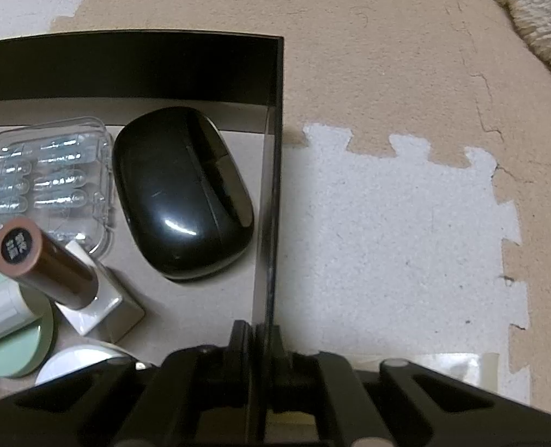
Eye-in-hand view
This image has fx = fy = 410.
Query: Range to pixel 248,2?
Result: The camera is separated from pixel 248,2 by 246 mm.
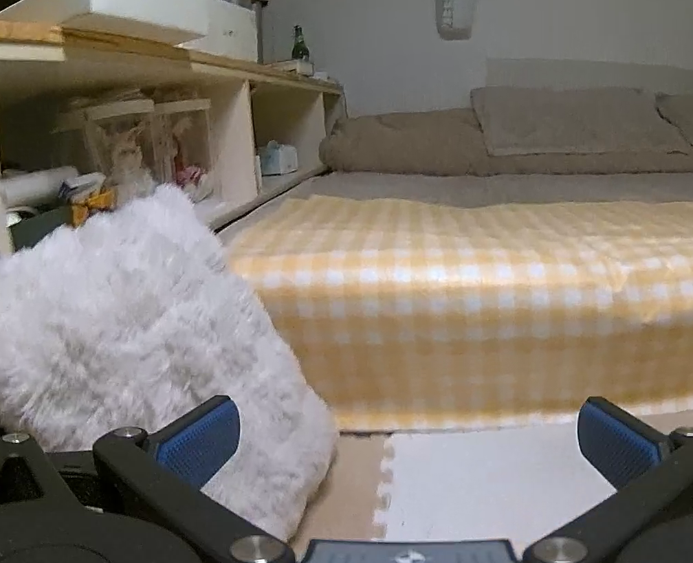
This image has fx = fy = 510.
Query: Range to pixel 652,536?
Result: The camera is separated from pixel 652,536 by 55 mm.
